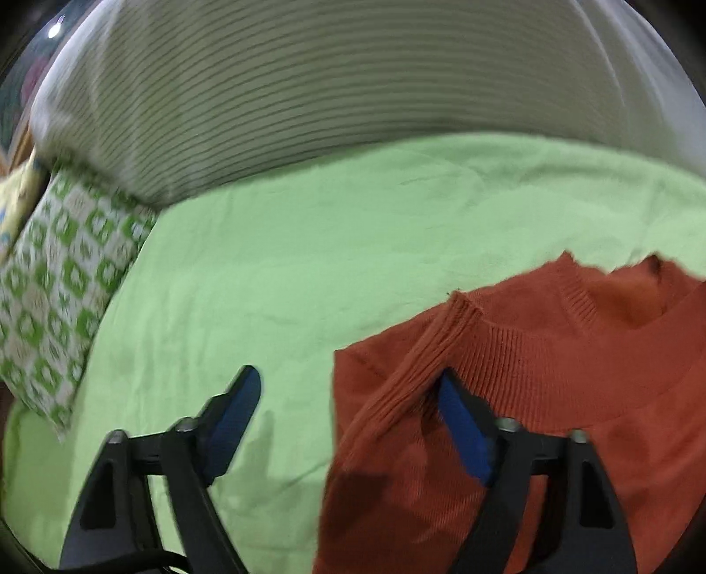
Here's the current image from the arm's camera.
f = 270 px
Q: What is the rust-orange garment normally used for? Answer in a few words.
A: Wearing to keep warm
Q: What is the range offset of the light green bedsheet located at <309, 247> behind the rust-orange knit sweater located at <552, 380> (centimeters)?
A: Around 9 cm deeper.
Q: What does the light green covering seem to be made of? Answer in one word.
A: Fabric
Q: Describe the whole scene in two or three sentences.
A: A rust-orange knit garment lies on a light green sheet, with the gripper's two dark fingers in front. A large pale striped cushion sits behind it, and a green and white patterned cushion is on the left.
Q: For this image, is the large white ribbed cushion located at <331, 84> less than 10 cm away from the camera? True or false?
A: False
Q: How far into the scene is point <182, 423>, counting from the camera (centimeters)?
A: 6 cm, roughly.
